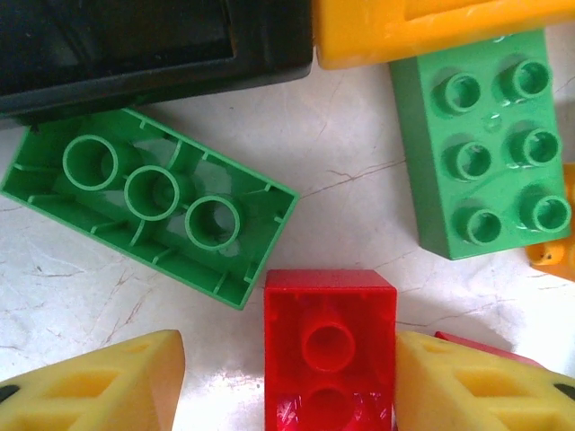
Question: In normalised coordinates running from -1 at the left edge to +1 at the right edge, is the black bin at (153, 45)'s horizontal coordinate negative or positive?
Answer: negative

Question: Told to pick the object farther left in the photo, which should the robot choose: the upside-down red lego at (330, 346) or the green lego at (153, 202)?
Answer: the green lego

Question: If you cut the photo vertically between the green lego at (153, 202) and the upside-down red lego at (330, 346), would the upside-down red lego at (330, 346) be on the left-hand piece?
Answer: no

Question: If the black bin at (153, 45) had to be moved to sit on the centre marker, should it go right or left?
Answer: right

